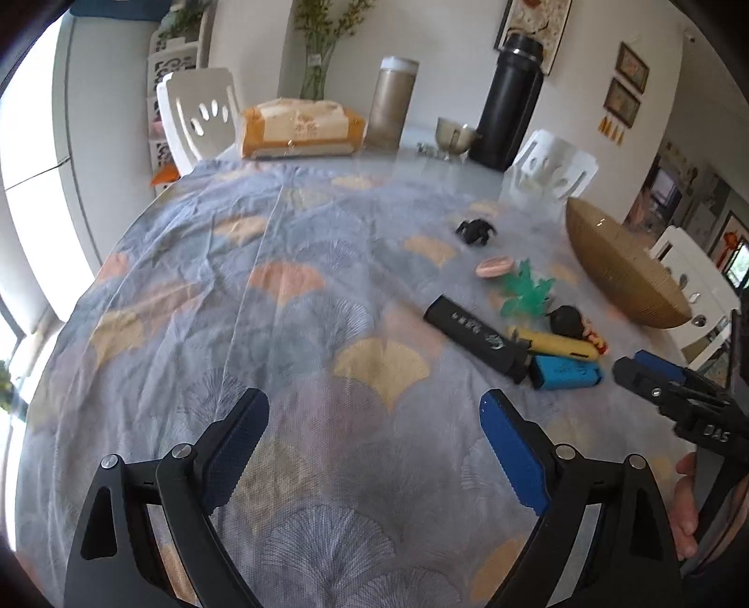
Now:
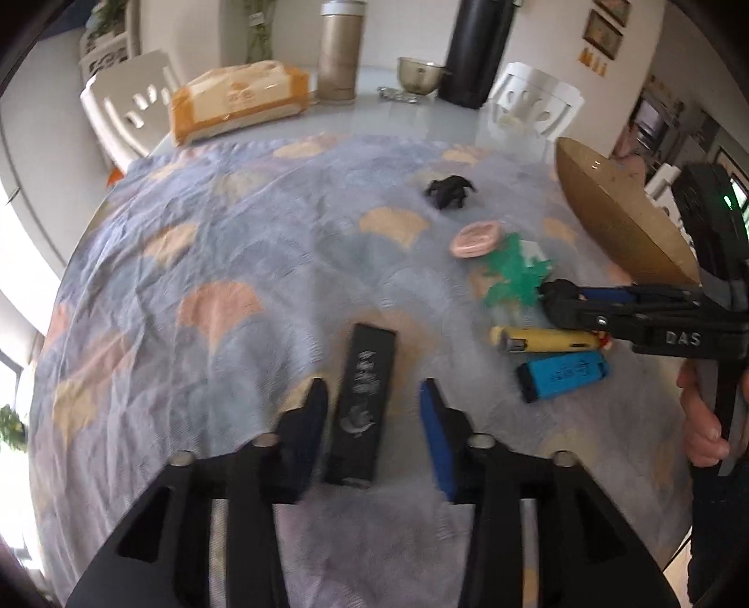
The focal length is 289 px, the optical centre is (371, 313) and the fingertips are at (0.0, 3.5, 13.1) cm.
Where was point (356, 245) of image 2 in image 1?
[400, 258]
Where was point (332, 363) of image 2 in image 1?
[382, 333]
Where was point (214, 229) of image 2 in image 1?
[284, 225]
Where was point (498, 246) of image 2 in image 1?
[513, 272]
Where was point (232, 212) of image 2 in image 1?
[300, 216]
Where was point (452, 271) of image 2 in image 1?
[475, 288]
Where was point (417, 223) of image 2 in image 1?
[448, 251]
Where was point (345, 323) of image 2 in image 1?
[392, 308]
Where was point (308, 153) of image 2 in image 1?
[360, 186]
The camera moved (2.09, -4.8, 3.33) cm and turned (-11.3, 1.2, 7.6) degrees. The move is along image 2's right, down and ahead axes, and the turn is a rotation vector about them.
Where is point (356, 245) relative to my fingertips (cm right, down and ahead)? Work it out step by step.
Same point in image 1: (400, 258)
Lens distortion: small
With the camera's turn undone = (400, 258) rotated by (11.3, -1.2, -7.6) degrees = (384, 193)
Disparity in y = 193 - 245 = -52 px
Pixels from centre = 193 - 313 = -120 px
Depth = (focal length * move down - pixels from centre * move ahead) / disparity = (289 * (-4.8) - (-120) * 3.33) / (-52) = (-1387.2 - (-399.6)) / (-52) = -987.6 / (-52) = 19.0 cm
Right of the camera = (x - centre x) * depth / focal length = (356 - 371) * 19.0 / 289 = -1.0 cm
Down from the camera = (y - centre y) * depth / focal length = (245 - 313) * 19.0 / 289 = -4.5 cm
From the fingertips = (right, down, depth) - fingertips = (-1.0, -4.5, 19.0) - (0.0, 3.5, 13.1) = (-1.0, -8.0, 5.9) cm
Would the fingertips close on that exact spot? no
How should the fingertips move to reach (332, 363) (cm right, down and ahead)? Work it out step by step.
Same point in image 1: (382, 333)
Lens distortion: small
With the camera's turn undone = (382, 333) rotated by (11.3, -1.2, -7.6) degrees = (375, 275)
Disparity in y = 275 - 363 = -88 px
Pixels from centre = 275 - 313 = -38 px
Depth = (focal length * move down - pixels from centre * move ahead) / disparity = (289 * (-4.8) - (-38) * 3.33) / (-88) = (-1387.2 - (-126.54)) / (-88) = -1260.66 / (-88) = 14.3 cm
Right of the camera = (x - centre x) * depth / focal length = (332 - 371) * 14.3 / 289 = -1.9 cm
Down from the camera = (y - centre y) * depth / focal length = (363 - 313) * 14.3 / 289 = 2.5 cm
From the fingertips = (right, down, depth) - fingertips = (-1.9, 2.5, 14.3) - (0.0, 3.5, 13.1) = (-1.9, -1.0, 1.2) cm
Would the fingertips close on that exact spot? maybe
